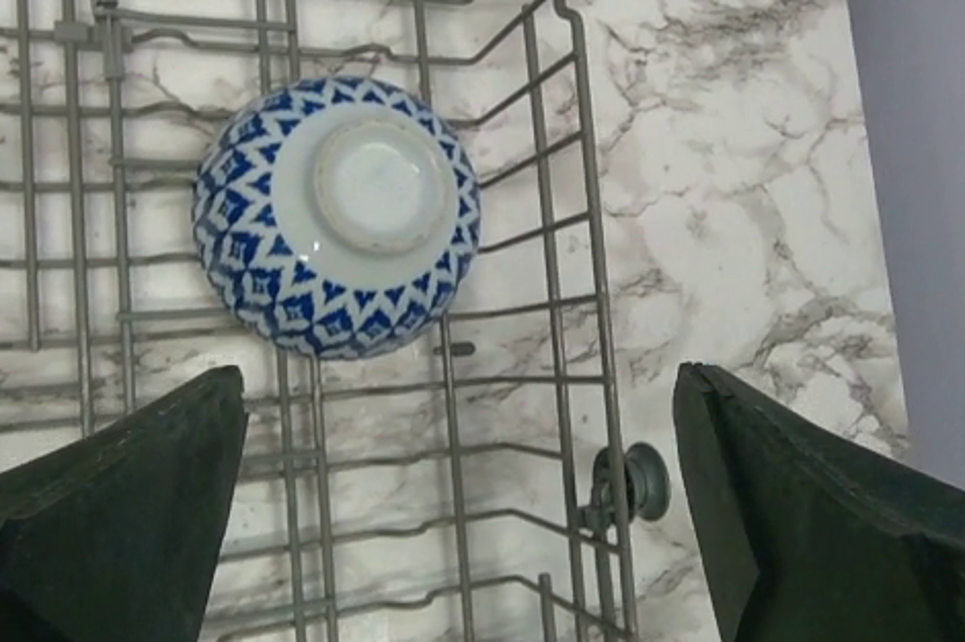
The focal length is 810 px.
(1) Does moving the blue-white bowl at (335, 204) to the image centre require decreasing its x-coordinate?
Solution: no
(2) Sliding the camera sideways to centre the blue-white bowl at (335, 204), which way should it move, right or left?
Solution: left
